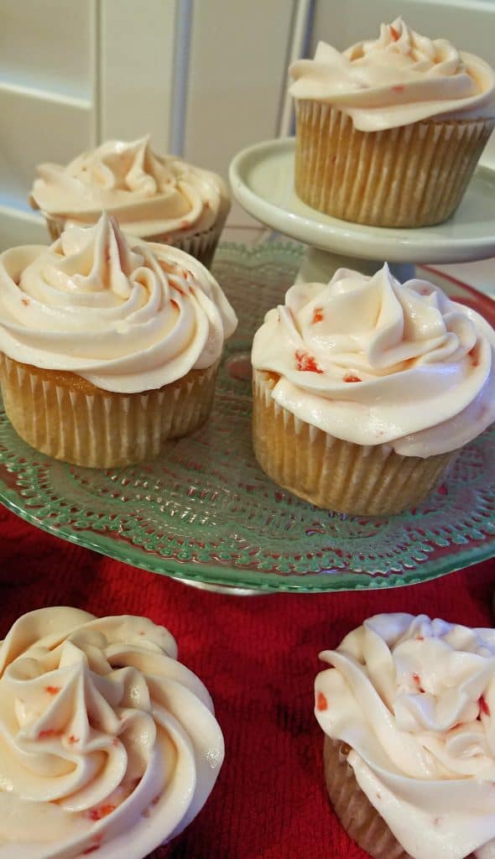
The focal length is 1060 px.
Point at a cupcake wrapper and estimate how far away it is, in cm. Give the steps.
Pixel: (337, 463)
Edge pixels: (252, 430), (424, 497)
Span in the image = √((424 − 252)² + (497 − 430)²) = 185 px
True span ≈ 5.5 cm
Distance = focal length × true span / span in the image = 1060 × 5.5 / 185 = 31.5 cm
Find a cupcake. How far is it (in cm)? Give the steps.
Pixel: (136, 195)
Edge pixels: (36, 179), (226, 211)
Span in the image = √((226 − 36)² + (211 − 179)²) = 193 px
True span ≈ 7.3 cm
Distance = focal length × true span / span in the image = 1060 × 7.3 / 193 = 40.1 cm
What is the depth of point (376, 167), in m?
0.343
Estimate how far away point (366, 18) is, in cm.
43.8
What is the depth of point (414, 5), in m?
0.425
